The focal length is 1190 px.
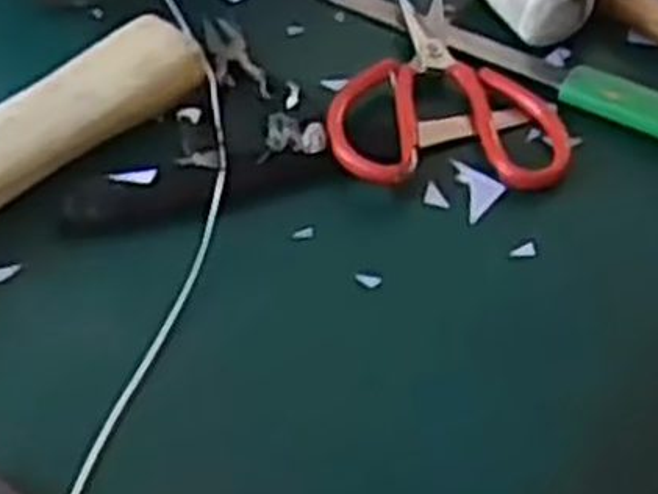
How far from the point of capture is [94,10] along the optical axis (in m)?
0.638

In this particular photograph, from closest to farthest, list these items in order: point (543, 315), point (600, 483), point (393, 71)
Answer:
point (600, 483) < point (543, 315) < point (393, 71)

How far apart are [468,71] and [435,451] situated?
21.6 centimetres

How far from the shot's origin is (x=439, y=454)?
45.7cm

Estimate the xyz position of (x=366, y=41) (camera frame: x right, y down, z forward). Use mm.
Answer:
(19, -105, 612)

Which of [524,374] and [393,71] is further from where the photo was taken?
[393,71]

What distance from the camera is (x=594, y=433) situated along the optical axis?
18.57 inches

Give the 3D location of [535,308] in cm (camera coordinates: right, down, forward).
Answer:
(8.8, 2.6, 50.7)

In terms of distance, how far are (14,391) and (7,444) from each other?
2.5cm

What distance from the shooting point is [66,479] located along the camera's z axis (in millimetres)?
437

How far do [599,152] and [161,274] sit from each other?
0.704ft

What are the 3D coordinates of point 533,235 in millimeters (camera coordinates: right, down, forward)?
(91, -5, 527)

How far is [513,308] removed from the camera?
506 millimetres

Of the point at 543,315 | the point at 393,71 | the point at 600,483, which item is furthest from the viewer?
the point at 393,71

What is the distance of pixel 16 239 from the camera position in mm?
512

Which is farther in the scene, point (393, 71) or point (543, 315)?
point (393, 71)

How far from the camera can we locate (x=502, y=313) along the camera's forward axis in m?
0.505

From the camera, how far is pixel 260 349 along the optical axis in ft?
1.582

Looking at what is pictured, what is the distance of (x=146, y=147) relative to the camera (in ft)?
1.790

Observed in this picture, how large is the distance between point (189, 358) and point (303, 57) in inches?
7.65

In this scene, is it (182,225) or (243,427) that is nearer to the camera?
(243,427)

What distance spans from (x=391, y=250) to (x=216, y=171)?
0.085 m

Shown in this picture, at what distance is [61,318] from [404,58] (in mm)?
220
